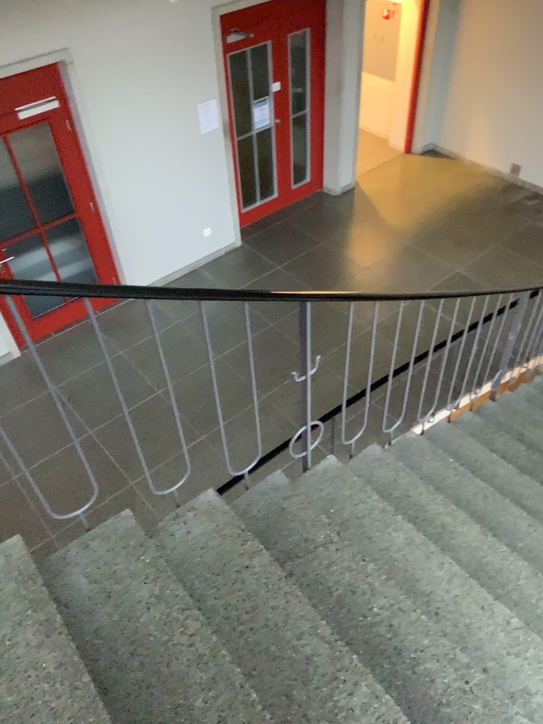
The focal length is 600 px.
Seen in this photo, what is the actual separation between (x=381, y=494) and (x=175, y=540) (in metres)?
1.00

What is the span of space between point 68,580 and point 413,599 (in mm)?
1129

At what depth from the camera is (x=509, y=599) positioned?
2.15m

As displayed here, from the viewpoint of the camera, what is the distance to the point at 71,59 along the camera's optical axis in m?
4.69

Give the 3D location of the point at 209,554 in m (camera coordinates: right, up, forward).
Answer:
(-0.19, -0.64, 1.90)

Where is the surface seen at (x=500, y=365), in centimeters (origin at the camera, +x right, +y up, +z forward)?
(134, -6, 348)

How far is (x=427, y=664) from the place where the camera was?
1.81 meters

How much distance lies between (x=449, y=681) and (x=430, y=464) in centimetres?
124

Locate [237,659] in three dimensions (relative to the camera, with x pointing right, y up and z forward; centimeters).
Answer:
(-9, -86, 168)

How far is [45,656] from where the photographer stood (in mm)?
1398

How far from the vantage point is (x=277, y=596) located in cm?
179

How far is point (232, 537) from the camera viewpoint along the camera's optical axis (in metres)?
1.96

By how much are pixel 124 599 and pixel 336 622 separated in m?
0.68

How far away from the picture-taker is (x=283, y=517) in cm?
218

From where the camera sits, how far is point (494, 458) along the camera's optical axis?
3062 mm

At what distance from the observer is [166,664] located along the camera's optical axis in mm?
1523
